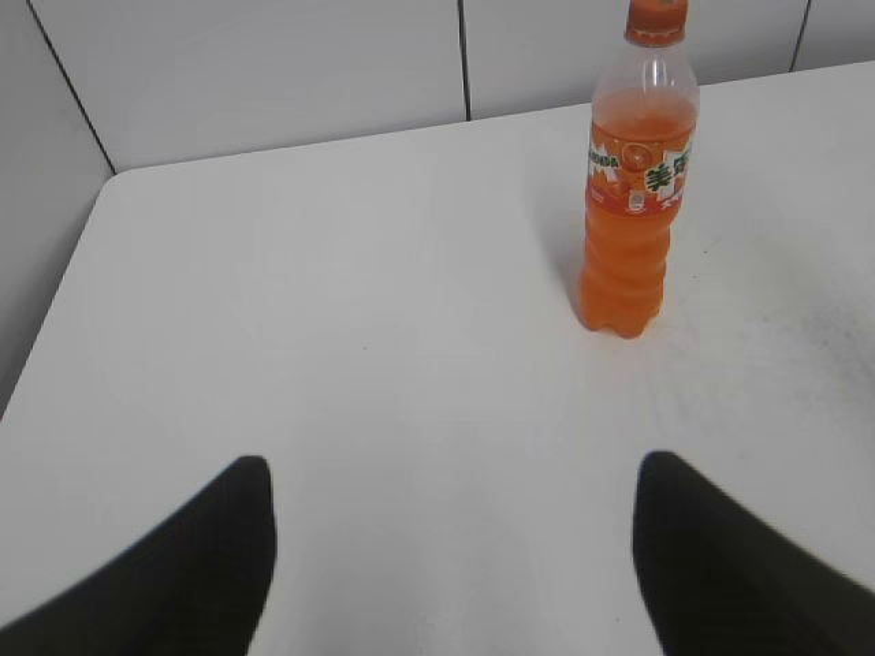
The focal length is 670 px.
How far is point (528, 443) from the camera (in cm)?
45.1
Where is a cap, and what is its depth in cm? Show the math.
Location: (656, 21)
Opposite edges: (626, 23), (685, 23)
Apparent size = 685 − 626 = 59 px
Actual size ≈ 3.0 cm
Distance = focal length × actual size / apparent size = 670 × 3.0 / 59 = 34.1 cm
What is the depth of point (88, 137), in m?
0.714
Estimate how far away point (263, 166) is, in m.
0.730
